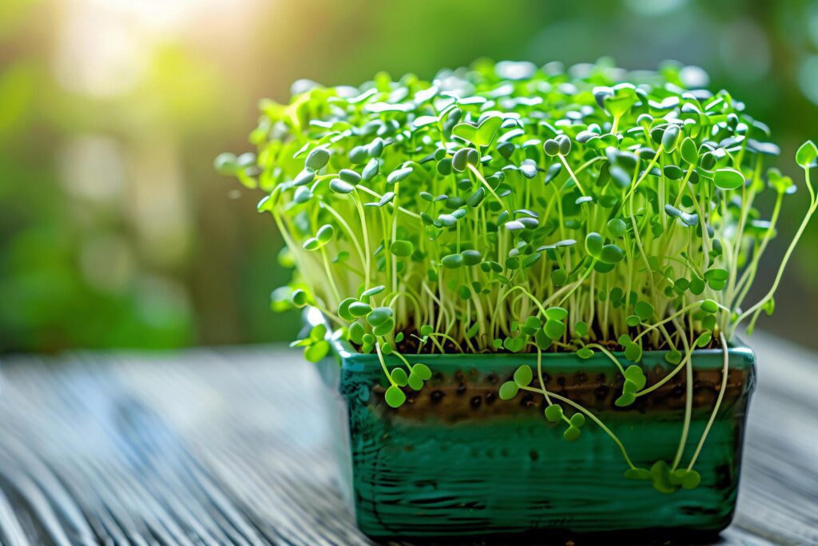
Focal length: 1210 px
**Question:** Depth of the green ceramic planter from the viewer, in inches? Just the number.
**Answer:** 13.7

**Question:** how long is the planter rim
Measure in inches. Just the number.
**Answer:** 5.1

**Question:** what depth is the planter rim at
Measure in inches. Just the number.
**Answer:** 13.5

